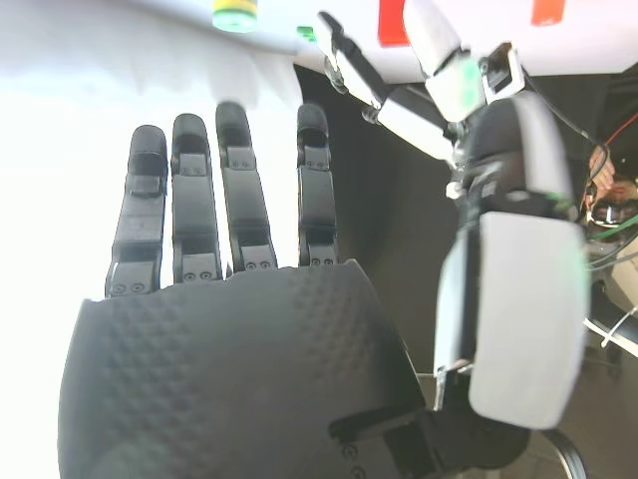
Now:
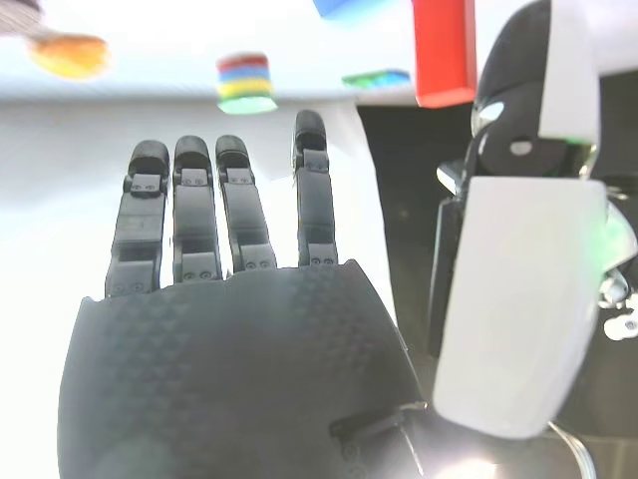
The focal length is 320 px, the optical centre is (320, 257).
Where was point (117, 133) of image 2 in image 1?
[88, 20]
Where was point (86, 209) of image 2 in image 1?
[55, 88]
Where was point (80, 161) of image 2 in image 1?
[50, 38]
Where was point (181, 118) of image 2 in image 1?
[150, 23]
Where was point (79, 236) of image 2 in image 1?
[46, 113]
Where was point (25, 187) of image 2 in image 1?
out of view
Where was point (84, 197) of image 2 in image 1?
[53, 75]
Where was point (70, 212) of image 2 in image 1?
[38, 87]
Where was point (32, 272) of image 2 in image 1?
out of view
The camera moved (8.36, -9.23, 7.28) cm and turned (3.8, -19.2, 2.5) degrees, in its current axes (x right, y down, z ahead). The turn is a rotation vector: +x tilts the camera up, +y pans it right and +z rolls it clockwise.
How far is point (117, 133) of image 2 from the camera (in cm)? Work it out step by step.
Same point in image 1: (88, 20)
Lens distortion: too large to triangulate
Depth ≈ 34.7 cm
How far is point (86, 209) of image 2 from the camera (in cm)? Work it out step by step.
Same point in image 1: (55, 88)
Lens distortion: too large to triangulate
Depth ≈ 32.6 cm
